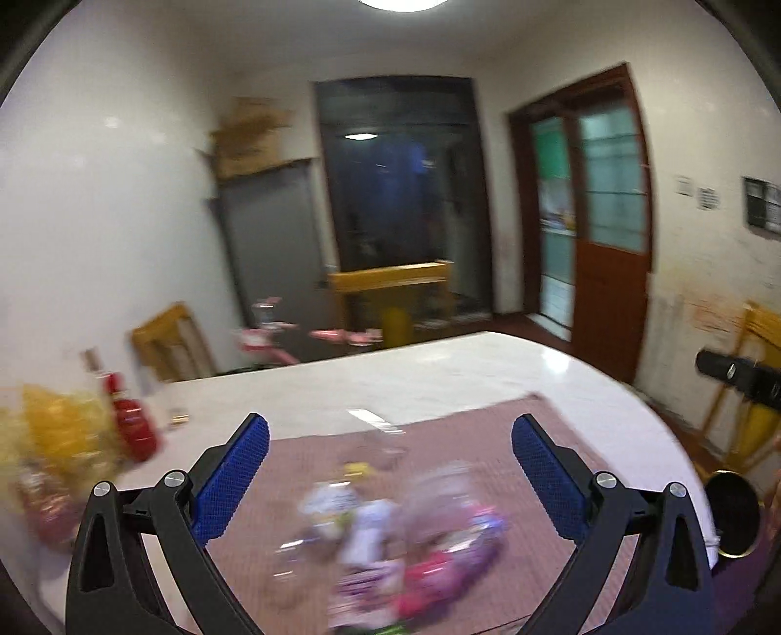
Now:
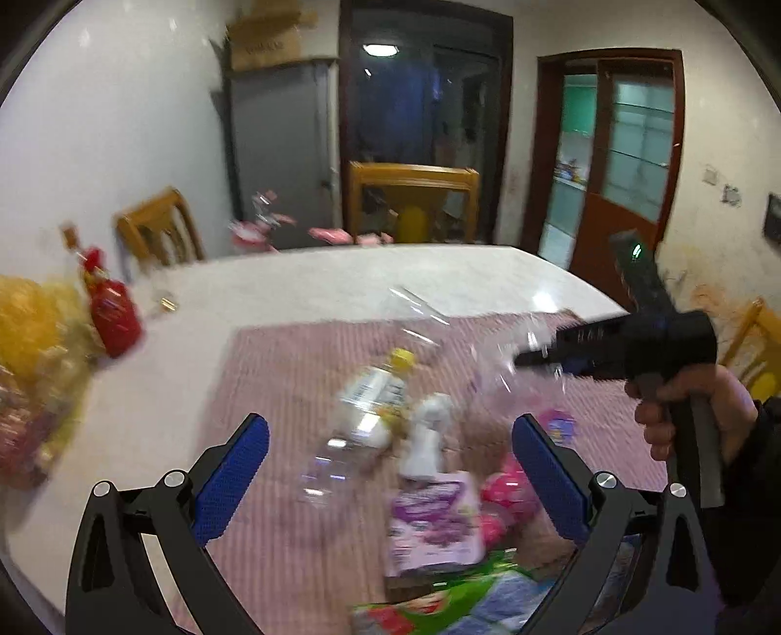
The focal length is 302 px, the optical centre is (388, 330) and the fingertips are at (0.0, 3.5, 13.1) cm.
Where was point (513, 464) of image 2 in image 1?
[432, 555]
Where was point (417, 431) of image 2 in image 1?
[358, 530]
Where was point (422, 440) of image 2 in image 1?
[361, 537]
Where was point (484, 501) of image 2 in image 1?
[405, 583]
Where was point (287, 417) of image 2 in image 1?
[268, 517]
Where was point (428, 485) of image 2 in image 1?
[362, 570]
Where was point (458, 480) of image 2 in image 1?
[388, 567]
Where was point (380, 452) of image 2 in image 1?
[338, 544]
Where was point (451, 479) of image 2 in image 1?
[383, 566]
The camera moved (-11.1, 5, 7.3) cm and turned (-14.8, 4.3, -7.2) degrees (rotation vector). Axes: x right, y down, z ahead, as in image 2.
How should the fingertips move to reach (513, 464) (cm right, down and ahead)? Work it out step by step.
In image 1: (432, 555)
Lens distortion: too large to triangulate
Depth ≈ 22.8 cm
Right of the camera ≈ 10.9 cm
Down from the camera ≈ 11.8 cm
Offset = (right, down, depth) - fingertips = (10.9, 11.8, 22.8) - (0.0, 3.5, 13.1) = (10.9, 8.3, 9.7) cm
Would the fingertips close on that exact spot? no
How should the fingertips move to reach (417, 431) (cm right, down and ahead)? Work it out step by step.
In image 1: (358, 530)
Lens distortion: too large to triangulate
Depth ≈ 24.6 cm
Right of the camera ≈ 2.5 cm
Down from the camera ≈ 8.6 cm
Offset = (right, down, depth) - fingertips = (2.5, 8.6, 24.6) - (0.0, 3.5, 13.1) = (2.5, 5.1, 11.5) cm
Would the fingertips close on that exact spot? no
